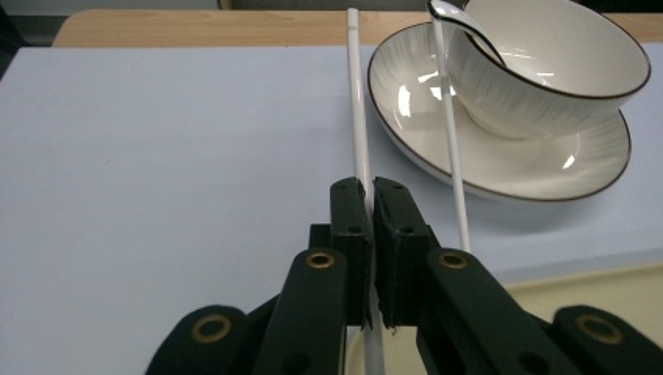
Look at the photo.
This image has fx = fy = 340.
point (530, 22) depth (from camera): 0.237 metres
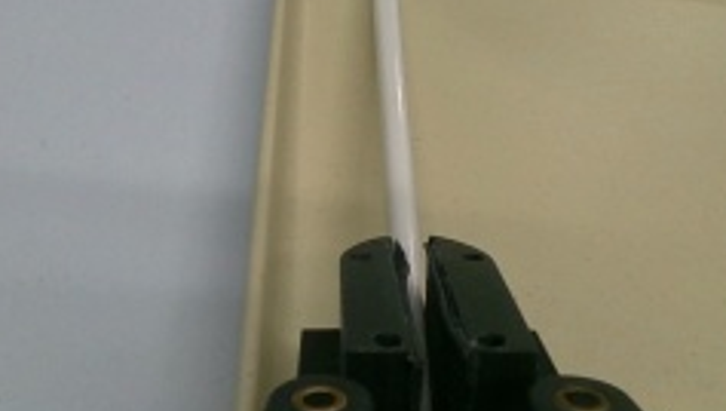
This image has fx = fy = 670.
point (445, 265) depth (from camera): 0.096 metres
